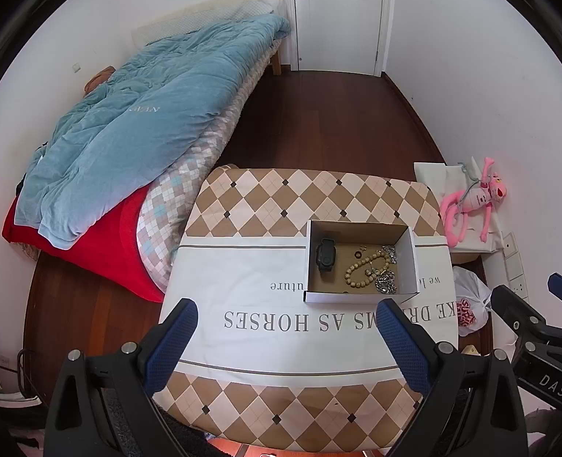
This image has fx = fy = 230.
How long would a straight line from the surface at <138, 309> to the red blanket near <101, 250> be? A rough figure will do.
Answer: 19 in
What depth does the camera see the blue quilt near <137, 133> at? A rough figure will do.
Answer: 16 in
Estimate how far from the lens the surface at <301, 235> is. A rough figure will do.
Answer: 17 in
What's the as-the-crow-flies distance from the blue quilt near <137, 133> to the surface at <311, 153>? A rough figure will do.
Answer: 37 in
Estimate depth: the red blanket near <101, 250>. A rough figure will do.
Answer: 18 in
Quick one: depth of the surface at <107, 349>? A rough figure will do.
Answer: 27 in
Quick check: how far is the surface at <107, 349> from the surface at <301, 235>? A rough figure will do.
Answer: 41 in
